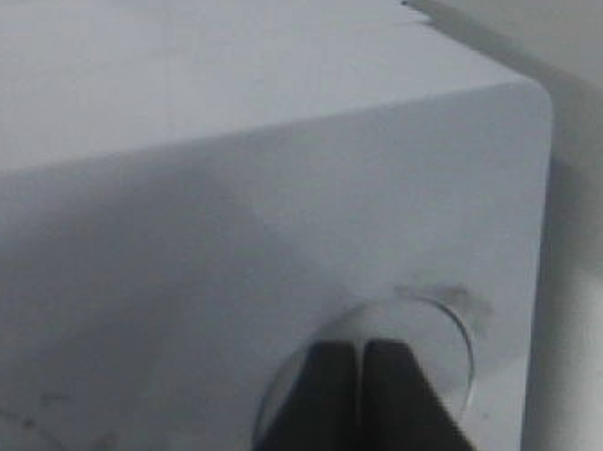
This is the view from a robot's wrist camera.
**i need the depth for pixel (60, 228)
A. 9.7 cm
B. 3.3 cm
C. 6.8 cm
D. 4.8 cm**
A

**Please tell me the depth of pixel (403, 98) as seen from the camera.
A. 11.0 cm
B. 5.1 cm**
A

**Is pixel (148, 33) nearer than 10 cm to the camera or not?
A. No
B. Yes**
A

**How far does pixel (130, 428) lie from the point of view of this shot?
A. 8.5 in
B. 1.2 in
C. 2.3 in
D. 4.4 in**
D

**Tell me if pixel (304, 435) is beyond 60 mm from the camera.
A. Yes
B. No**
A

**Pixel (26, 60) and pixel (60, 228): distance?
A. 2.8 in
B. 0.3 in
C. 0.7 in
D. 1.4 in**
D

